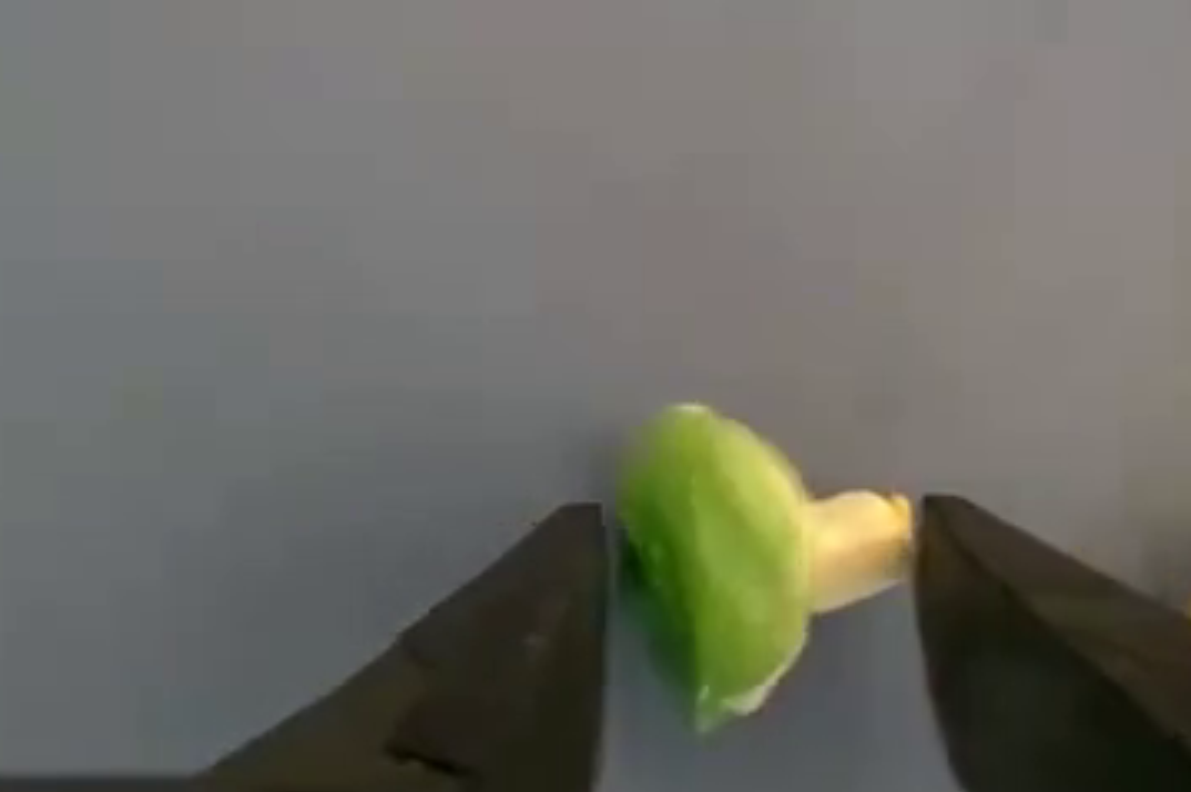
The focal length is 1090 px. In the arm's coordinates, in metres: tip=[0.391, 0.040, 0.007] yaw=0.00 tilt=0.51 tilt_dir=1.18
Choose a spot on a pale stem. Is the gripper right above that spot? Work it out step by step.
Pale stem: pixel (856, 550)
Where the gripper would land: (743, 560)
Error right in the image ≈ 0.009 m
Error up in the image ≈ 0.001 m
Image right, in the arm's axes = (cos(yaw), sin(yaw)) = (cos(0.00), sin(0.00)) = (1.000, 0.000)
Image up, in the arm's axes = (-sin(yaw), cos(yaw)) = (0.000, 1.000)
Move = error right * image right + error up * image up = 0.009 * (1.000, 0.000) + 0.001 * (0.000, 1.000) = (0.009, 0.001) m
Target = tip + move = (0.391, 0.040) + (0.009, 0.001) = (0.400, 0.041) m
Length of the move = sqrt(0.009^2 + 0.001^2) = 0.009 m
Lined up (within 0.02 m)? 0.009 < 0.02, so yes
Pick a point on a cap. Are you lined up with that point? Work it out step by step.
Cap: pixel (660, 547)
Where the gripper would land: (743, 560)
Error right in the image ≈ -0.010 m
Error up in the image ≈ 0.002 m
Image right, in the arm's axes = (cos(yaw), sin(yaw)) = (cos(0.00), sin(0.00)) = (1.000, 0.000)
Image up, in the arm's axes = (-sin(yaw), cos(yaw)) = (0.000, 1.000)
Move = error right * image right + error up * image up = -0.010 * (1.000, 0.000) + 0.002 * (0.000, 1.000) = (-0.010, 0.002) m
Target = tip + move = (0.391, 0.040) + (-0.010, 0.002) = (0.381, 0.042) m
Length of the move = sqrt((-0.010)^2 + 0.002^2) = 0.010 m
Lined up (within 0.02 m)? 0.010 < 0.02, so yes
